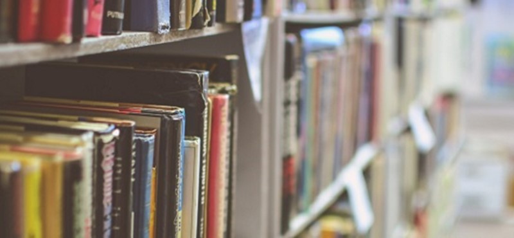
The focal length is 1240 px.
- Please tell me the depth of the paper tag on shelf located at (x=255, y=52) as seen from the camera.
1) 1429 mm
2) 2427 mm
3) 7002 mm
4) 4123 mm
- 1
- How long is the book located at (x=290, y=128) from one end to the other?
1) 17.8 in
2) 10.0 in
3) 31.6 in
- 2
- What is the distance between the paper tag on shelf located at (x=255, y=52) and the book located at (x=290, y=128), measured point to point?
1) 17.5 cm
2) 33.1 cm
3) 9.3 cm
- 1
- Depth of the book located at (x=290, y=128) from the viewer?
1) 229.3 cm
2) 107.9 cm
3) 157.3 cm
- 3
